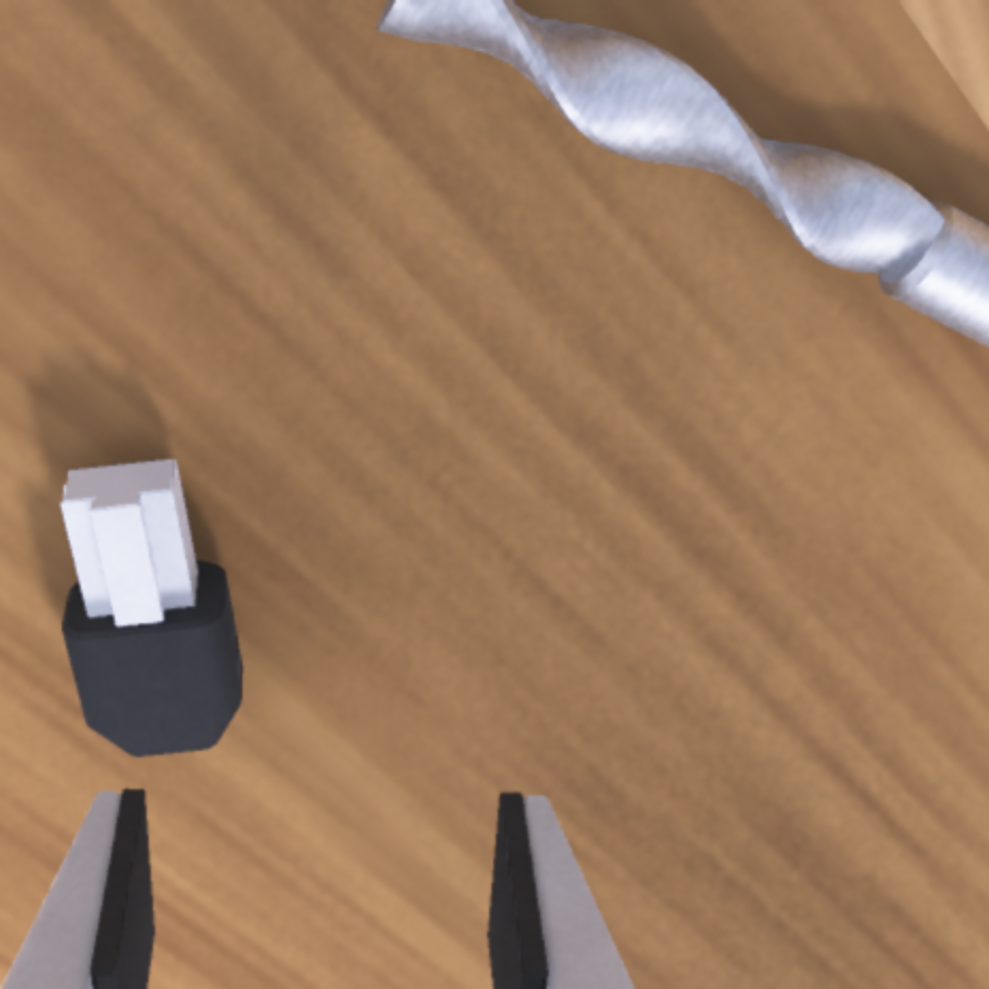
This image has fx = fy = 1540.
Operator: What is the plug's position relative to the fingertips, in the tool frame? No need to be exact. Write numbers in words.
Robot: Left by two centimetres; up by zero centimetres; forward by three centimetres.
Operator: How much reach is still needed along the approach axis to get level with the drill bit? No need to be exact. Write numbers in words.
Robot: Four centimetres.
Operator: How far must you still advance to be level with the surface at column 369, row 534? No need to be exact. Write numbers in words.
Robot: Five centimetres.
